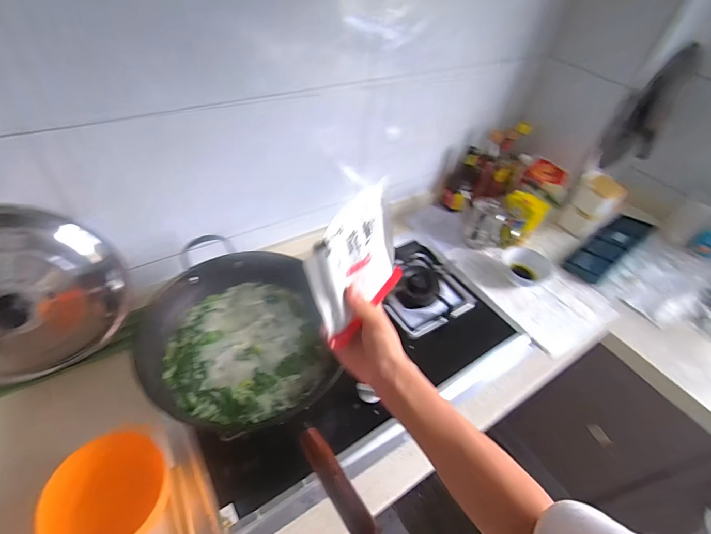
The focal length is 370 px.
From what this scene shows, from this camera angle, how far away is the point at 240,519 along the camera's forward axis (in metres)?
0.582

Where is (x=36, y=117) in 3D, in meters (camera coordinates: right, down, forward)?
(-0.439, -0.206, 0.516)

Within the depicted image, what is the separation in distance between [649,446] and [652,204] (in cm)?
76.2

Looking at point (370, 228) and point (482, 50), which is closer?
point (370, 228)

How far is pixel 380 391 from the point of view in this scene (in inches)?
16.39

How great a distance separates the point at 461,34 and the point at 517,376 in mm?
777

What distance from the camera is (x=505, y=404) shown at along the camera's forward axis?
0.778 meters

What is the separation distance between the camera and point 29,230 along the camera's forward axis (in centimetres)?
67.2

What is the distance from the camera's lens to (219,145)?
2.345 ft

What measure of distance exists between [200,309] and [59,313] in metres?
0.235

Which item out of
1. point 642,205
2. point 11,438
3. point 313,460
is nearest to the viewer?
point 313,460

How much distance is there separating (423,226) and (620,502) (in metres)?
1.026

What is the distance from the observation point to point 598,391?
1.059 m

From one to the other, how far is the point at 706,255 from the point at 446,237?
30.42 inches

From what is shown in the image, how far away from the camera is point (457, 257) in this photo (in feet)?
3.407

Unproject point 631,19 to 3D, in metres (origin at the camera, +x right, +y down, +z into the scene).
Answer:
(0.640, -0.573, 0.871)

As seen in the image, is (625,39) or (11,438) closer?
(11,438)

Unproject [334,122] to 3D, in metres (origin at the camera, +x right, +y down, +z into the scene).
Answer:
(-0.046, -0.312, 0.813)

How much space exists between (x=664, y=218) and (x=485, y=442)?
1257 mm

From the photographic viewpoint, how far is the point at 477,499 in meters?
0.379

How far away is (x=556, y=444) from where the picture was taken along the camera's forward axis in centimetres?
124.8

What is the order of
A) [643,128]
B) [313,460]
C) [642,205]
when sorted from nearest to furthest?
1. [313,460]
2. [643,128]
3. [642,205]
